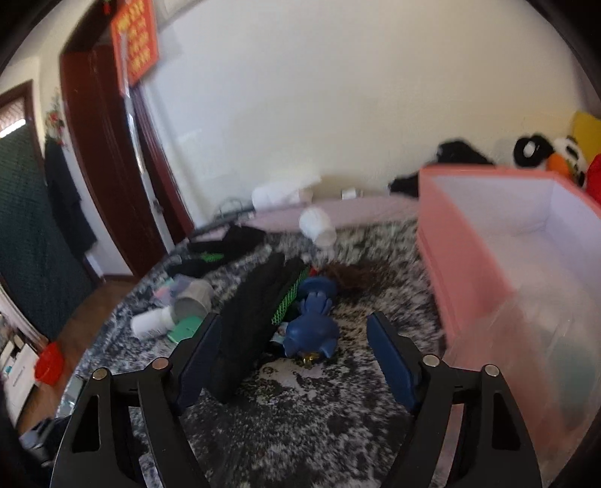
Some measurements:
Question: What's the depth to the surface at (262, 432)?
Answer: Estimated at 0.173 m.

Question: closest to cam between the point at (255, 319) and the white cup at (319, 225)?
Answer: The point at (255, 319), by the look of it.

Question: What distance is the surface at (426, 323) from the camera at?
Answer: Close to 0.225 m.

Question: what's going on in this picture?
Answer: a two-fingered black gripper is reaching over a cluttered surface with a patterned cover, with various small items scattered around and a big pink box on the right.

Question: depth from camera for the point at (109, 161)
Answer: Maybe 0.993 m.

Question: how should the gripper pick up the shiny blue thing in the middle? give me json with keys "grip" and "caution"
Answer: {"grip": "close the fingers gently around its sides", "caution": "avoid snagging the dark cloth lying next to it"}

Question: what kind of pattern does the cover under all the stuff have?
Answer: mottled black, grey and white

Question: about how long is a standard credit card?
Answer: a standard credit card is about 8.6 centimeters long.

